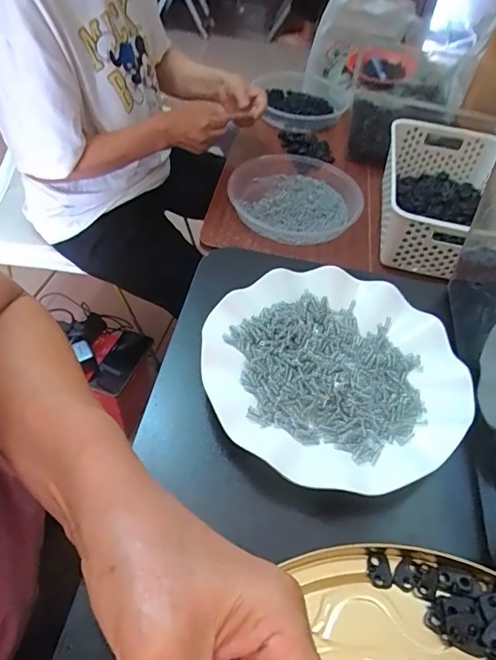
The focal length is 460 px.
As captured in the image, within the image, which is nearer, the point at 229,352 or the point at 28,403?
the point at 28,403

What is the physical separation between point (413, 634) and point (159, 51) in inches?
41.97

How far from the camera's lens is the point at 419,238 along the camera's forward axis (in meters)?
0.691

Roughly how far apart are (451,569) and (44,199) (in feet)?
3.085

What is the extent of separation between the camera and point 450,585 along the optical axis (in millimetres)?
255

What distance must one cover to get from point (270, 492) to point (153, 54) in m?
0.916

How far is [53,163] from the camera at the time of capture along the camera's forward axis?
76.0 cm

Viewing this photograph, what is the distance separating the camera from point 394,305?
0.369m

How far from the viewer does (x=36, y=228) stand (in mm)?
960

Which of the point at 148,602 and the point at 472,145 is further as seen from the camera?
the point at 472,145

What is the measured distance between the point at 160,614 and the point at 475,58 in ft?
4.909

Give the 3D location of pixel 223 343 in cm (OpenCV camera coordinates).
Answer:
(-1.7, 1.0, 33.4)

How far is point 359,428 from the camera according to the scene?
30.5 centimetres

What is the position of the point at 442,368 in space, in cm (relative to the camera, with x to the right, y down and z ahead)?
(14.2, 2.8, 33.5)

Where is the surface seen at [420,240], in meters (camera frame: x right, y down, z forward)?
(0.261, -0.136, 0.694)

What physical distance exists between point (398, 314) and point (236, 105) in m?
0.716

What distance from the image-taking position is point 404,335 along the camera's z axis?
1.172 ft

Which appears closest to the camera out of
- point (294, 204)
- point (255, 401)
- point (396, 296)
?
point (255, 401)

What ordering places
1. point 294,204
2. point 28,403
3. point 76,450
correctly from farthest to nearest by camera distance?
point 294,204
point 28,403
point 76,450

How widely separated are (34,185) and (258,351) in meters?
0.793

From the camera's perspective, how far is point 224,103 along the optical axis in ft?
3.062

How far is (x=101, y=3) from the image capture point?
0.739m
